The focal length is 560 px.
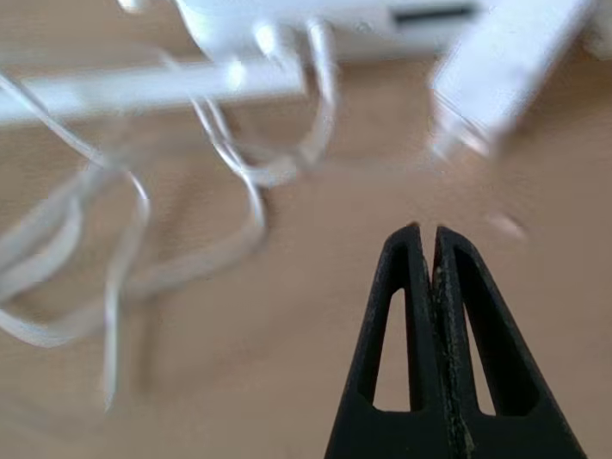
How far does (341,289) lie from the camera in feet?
0.691

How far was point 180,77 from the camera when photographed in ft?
0.757

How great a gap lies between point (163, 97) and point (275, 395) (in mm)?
124

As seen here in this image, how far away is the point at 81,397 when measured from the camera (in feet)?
0.673

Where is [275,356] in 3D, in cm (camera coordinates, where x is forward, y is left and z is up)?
(20.4, 1.1, -4.6)

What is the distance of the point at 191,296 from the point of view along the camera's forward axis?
0.214 m

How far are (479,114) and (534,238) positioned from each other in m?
0.057

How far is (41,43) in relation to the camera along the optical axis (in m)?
0.262

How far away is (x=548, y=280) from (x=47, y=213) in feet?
0.641

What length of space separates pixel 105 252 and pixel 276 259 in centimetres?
6.5

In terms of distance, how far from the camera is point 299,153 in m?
0.232

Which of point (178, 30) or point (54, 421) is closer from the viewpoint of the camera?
point (54, 421)

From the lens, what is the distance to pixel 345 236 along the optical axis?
219 millimetres

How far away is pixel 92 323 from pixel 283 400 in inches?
2.99

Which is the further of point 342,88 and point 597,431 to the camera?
point 342,88

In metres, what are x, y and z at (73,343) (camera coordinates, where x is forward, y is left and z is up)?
(0.212, 0.083, -0.042)

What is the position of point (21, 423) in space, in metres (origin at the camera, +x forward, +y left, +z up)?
(0.204, 0.098, -0.068)

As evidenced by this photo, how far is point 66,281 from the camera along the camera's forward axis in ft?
0.724

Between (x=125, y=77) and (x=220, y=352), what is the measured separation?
11.5cm

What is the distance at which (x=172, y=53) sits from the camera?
0.248 meters
